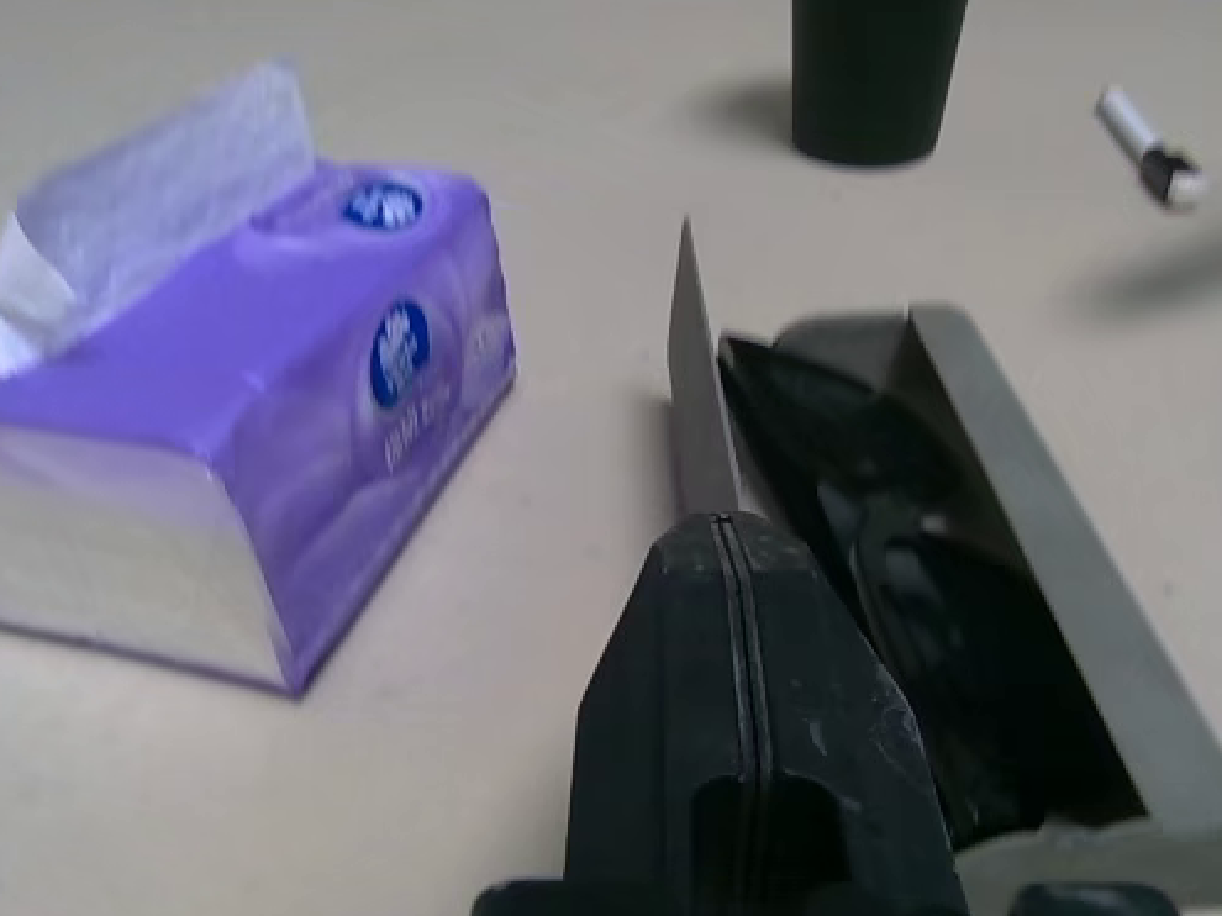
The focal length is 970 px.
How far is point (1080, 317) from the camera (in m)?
0.303
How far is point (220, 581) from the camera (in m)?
0.181
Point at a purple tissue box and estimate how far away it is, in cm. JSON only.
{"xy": [191, 492], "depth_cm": 16.8}
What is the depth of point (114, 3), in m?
0.672
